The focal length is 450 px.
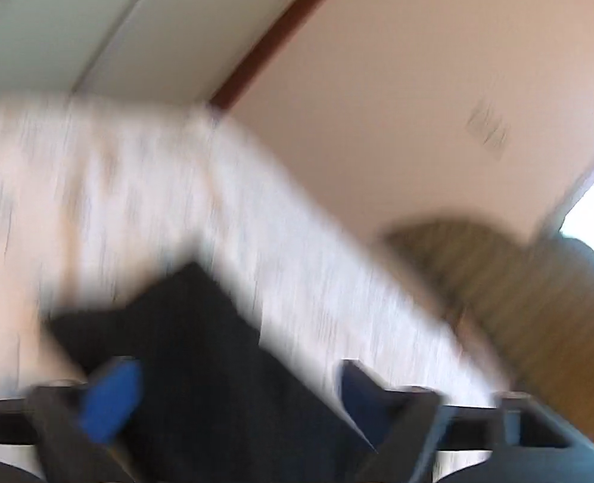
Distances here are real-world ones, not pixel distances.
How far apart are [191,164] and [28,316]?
37.3 cm

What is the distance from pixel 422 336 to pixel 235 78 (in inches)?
46.25

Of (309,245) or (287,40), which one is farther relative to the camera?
(287,40)

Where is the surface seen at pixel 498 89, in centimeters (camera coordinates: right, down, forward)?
(73.4, -54.8, 142.7)

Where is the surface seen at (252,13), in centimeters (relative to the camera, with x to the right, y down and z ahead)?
(-12.2, -72.5, 128.2)

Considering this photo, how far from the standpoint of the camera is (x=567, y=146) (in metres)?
1.41

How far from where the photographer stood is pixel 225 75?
4.926 feet

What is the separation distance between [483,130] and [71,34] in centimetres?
132.4

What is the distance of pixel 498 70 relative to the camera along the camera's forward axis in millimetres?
1415

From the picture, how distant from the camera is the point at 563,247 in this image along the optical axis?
1.42m

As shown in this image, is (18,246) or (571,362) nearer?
(18,246)

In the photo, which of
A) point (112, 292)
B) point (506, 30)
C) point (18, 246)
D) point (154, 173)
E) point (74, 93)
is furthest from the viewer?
point (506, 30)

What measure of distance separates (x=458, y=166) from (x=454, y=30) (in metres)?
0.50

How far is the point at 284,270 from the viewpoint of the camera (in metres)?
0.54

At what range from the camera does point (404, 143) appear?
1523mm

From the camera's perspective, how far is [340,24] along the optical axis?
4.886 feet

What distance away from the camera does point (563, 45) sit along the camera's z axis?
4.403 feet

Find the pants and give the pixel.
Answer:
[202,362]
